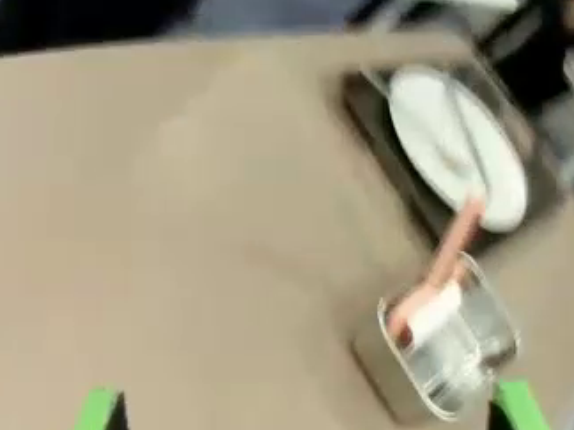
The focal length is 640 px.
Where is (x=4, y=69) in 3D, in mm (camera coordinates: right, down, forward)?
(-251, -129, 525)

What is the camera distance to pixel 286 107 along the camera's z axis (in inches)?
28.27

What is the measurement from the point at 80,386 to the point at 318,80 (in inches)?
19.30

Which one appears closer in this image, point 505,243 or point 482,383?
point 482,383

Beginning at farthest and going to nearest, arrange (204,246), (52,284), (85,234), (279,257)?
1. (279,257)
2. (204,246)
3. (85,234)
4. (52,284)

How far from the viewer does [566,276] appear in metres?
0.888

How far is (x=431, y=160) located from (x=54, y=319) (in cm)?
52.6

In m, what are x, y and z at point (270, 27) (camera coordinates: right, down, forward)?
(-0.063, -0.684, 2.280)

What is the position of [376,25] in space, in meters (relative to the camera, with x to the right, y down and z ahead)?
(0.216, -0.460, 1.507)

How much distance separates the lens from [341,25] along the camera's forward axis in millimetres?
2544

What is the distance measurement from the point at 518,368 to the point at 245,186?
0.388 meters

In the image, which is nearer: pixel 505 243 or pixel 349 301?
pixel 349 301

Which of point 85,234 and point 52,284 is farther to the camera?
point 85,234

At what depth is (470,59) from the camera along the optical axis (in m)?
1.086

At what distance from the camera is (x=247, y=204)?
1.998 feet

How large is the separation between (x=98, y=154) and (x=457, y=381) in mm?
418

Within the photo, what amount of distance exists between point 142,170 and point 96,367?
7.45 inches

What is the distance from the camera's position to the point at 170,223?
1.799 ft

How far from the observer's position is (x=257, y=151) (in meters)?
0.656

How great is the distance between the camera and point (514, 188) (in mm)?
883

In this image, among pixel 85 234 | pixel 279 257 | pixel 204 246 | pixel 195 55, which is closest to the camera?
pixel 85 234

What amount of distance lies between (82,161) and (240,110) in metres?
0.201

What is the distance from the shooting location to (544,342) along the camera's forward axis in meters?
0.769
